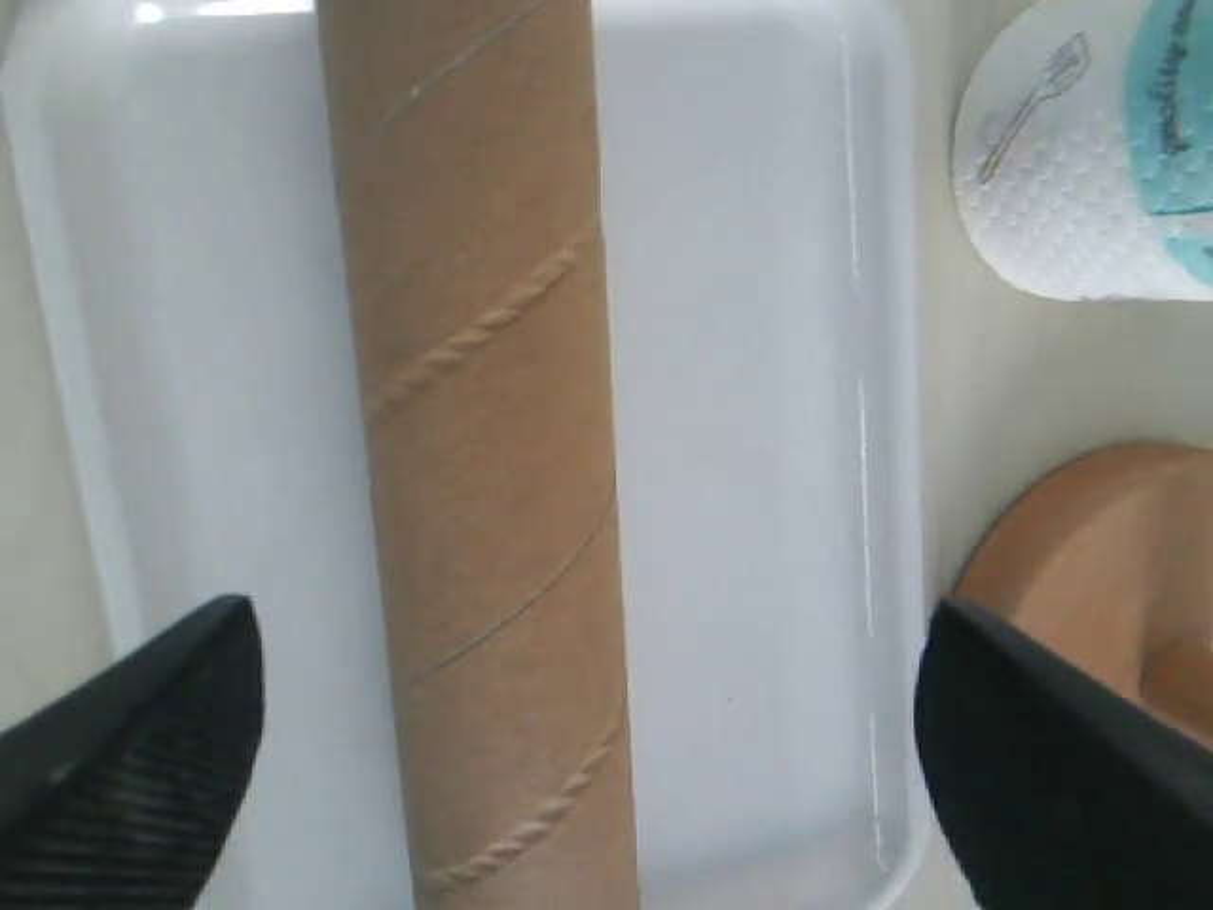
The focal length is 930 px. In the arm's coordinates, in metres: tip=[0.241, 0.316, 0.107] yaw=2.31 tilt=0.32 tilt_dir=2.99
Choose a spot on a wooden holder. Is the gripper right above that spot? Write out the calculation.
Wooden holder: pixel (1100, 571)
Going straight down, the gripper lands at: (523, 546)
Gap right in the image ≈ 0.164 m
Gap up in the image ≈ -0.026 m
Image right, in the arm's axes = (cos(yaw), sin(yaw)) = (cos(2.31), sin(2.31)) = (-0.674, 0.739)
Image up, in the arm's axes = (-sin(yaw), cos(yaw)) = (-0.739, -0.674)
Move = gap right × image right + gap up × image up = 0.164 × (-0.674, 0.739) + (-0.026) × (-0.739, -0.674) = (-0.091, 0.139) m
Goal = tip + move = (0.241, 0.316) + (-0.091, 0.139) = (0.150, 0.455) m
Length of the move = √((-0.091)² + 0.139²) = 0.166 m
Lined up (within 0.02 m)? 0.166 ≥ 0.02, so no
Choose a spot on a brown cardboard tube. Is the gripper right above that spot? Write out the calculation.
Brown cardboard tube: pixel (484, 436)
Going straight down, the gripper lands at: (523, 546)
Gap right in the image ≈ -0.007 m
Gap up in the image ≈ 0.020 m
Image right, in the arm's axes = (cos(yaw), sin(yaw)) = (cos(2.31), sin(2.31)) = (-0.674, 0.739)
Image up, in the arm's axes = (-sin(yaw), cos(yaw)) = (-0.739, -0.674)
Move = gap right × image right + gap up × image up = -0.007 × (-0.674, 0.739) + 0.020 × (-0.739, -0.674) = (-0.010, -0.019) m
Goal = tip + move = (0.241, 0.316) + (-0.010, -0.019) = (0.231, 0.297) m
Length of the move = √((-0.010)² + (-0.019)²) = 0.021 m
Lined up (within 0.02 m)? 0.021 ≥ 0.02, so no
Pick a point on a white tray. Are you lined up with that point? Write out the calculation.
White tray: pixel (759, 380)
Going straight down, the gripper lands at: (523, 546)
Gap right in the image ≈ 0.073 m
Gap up in the image ≈ 0.023 m
Image right, in the arm's axes = (cos(yaw), sin(yaw)) = (cos(2.31), sin(2.31)) = (-0.674, 0.739)
Image up, in the arm's axes = (-sin(yaw), cos(yaw)) = (-0.739, -0.674)
Move = gap right × image right + gap up × image up = 0.073 × (-0.674, 0.739) + 0.023 × (-0.739, -0.674) = (-0.066, 0.038) m
Goal = tip + move = (0.241, 0.316) + (-0.066, 0.038) = (0.175, 0.354) m
Length of the move = √((-0.066)² + 0.038²) = 0.076 m
Lined up (within 0.02 m)? 0.076 ≥ 0.02, so no
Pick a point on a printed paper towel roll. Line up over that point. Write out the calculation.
Printed paper towel roll: pixel (1090, 154)
Going straight down, the gripper lands at: (523, 546)
Gap right in the image ≈ 0.121 m
Gap up in the image ≈ 0.076 m
Image right, in the arm's axes = (cos(yaw), sin(yaw)) = (cos(2.31), sin(2.31)) = (-0.674, 0.739)
Image up, in the arm's axes = (-sin(yaw), cos(yaw)) = (-0.739, -0.674)
Move = gap right × image right + gap up × image up = 0.121 × (-0.674, 0.739) + 0.076 × (-0.739, -0.674) = (-0.138, 0.038) m
Goal = tip + move = (0.241, 0.316) + (-0.138, 0.038) = (0.103, 0.354) m
Length of the move = √((-0.138)² + 0.038²) = 0.143 m
Lined up before the move (within 0.02 m)? 0.143 ≥ 0.02, so no
